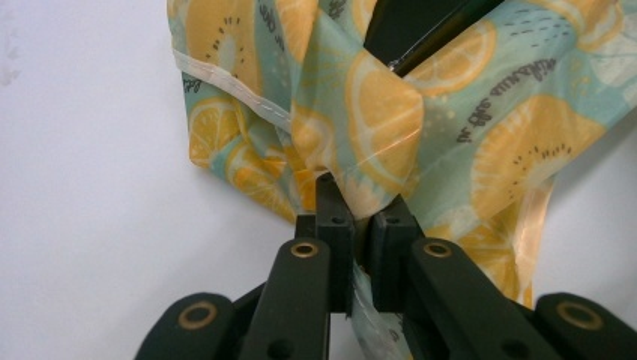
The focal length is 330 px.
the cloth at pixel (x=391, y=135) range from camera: 3.0 inches
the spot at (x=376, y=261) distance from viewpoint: 3.0 inches
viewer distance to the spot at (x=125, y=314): 4.9 inches
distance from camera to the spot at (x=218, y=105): 4.8 inches
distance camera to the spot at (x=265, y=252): 5.0 inches
